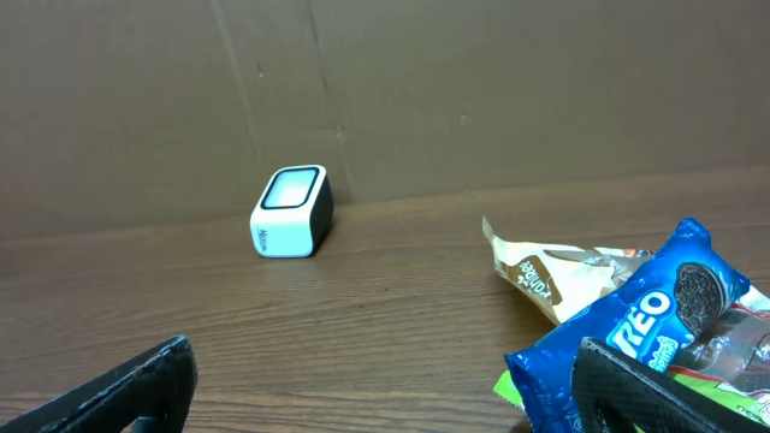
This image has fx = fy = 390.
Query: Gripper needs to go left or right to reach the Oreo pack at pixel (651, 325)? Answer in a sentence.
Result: To line up with the Oreo pack at pixel (651, 325), the gripper must shift right.
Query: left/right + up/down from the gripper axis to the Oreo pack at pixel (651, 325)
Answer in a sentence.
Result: To center the Oreo pack at pixel (651, 325) on the tool axis, the gripper moves 15.1 cm right and 7.6 cm down.
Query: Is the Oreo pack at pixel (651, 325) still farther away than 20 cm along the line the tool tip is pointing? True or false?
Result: False.
